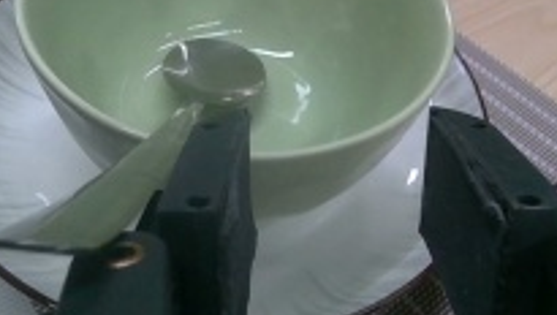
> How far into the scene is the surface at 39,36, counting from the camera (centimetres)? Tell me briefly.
The z-distance from the camera to the surface at 39,36 is 15.3 centimetres.
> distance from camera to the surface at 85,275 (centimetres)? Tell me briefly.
Seen from the camera, the surface at 85,275 lies at a depth of 6.6 centimetres.
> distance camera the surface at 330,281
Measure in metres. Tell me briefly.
In this image, the depth of the surface at 330,281 is roughly 0.181 metres.
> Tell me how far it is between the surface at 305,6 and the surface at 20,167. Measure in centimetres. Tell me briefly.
The surface at 305,6 and the surface at 20,167 are 11.4 centimetres apart.
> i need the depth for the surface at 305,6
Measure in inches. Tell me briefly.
Measured from the camera, the surface at 305,6 is 8.5 inches away.
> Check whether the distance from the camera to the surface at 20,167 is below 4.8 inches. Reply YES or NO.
NO
